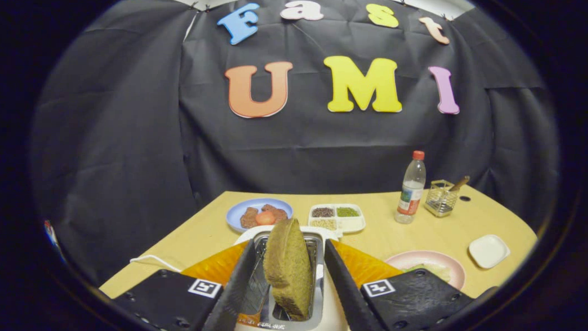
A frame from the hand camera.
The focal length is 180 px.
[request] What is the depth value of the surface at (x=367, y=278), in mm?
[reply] That's 73 millimeters.
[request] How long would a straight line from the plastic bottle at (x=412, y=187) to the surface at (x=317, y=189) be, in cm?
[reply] 47.6 centimeters or so.
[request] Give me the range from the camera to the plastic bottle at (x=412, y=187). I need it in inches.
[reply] Roughly 15.6 inches from the viewpoint.
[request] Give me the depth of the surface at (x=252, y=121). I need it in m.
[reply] Roughly 0.772 meters from the viewpoint.
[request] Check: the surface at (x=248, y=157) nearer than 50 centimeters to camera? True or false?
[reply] False
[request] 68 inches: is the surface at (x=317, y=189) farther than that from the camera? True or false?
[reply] False
